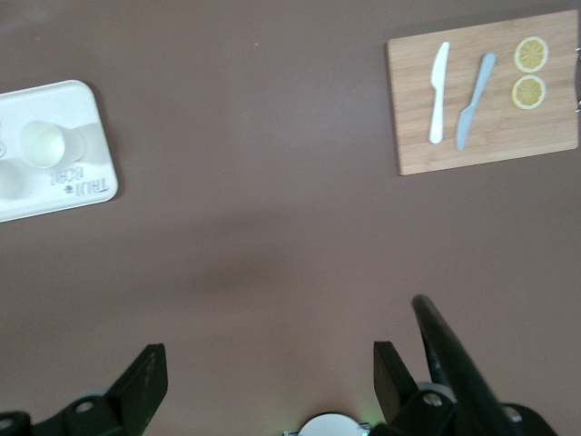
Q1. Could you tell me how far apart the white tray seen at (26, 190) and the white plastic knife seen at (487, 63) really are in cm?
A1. 87.5 cm.

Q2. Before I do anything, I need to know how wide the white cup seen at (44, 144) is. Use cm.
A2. 7.8 cm.

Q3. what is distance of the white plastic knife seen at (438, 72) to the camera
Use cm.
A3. 61.4 cm.

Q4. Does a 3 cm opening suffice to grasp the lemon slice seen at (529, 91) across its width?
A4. Nope.

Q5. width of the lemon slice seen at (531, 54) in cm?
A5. 5.4 cm.

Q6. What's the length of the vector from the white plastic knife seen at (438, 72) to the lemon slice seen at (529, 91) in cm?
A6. 17.0 cm.

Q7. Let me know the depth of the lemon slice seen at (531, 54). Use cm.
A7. 61.1 cm.

